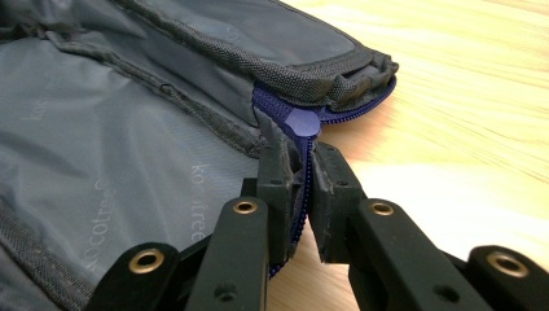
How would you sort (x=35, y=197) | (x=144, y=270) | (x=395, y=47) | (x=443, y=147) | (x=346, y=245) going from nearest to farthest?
(x=144, y=270) → (x=346, y=245) → (x=35, y=197) → (x=443, y=147) → (x=395, y=47)

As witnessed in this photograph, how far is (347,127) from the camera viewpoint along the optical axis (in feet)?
0.492

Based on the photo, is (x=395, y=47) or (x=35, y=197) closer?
(x=35, y=197)

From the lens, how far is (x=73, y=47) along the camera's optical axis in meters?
0.180

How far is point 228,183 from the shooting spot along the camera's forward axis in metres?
0.112

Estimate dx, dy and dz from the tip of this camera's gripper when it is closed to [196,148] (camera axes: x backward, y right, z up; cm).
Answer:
(-1.5, -4.4, 1.0)

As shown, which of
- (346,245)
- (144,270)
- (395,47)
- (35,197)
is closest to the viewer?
(144,270)

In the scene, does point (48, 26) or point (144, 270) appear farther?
point (48, 26)

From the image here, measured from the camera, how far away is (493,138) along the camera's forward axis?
145mm

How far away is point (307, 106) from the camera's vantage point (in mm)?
110

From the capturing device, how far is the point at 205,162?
121 millimetres

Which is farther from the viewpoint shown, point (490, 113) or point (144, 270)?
point (490, 113)

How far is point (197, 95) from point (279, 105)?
56 millimetres

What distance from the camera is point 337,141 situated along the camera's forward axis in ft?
0.478

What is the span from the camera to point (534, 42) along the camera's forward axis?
184mm

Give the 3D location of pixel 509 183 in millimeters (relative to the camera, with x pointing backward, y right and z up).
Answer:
(-131, 111, -13)

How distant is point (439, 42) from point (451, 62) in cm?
2.0

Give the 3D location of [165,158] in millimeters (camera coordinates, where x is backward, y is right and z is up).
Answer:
(-123, -48, -2)

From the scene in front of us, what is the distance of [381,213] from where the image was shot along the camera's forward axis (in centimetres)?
6.7

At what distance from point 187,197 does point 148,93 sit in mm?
81

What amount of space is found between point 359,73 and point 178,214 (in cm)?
9.1

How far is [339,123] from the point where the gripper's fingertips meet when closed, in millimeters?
53

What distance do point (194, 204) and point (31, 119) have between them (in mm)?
110

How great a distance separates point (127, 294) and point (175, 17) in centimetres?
13.9

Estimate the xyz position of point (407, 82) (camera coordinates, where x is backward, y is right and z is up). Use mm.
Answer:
(-167, 79, 43)

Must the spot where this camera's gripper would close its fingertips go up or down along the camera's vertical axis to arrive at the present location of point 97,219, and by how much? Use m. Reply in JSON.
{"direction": "down", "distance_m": 0.017}

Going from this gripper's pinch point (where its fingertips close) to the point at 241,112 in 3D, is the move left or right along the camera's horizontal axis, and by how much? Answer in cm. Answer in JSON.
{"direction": "left", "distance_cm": 2.3}
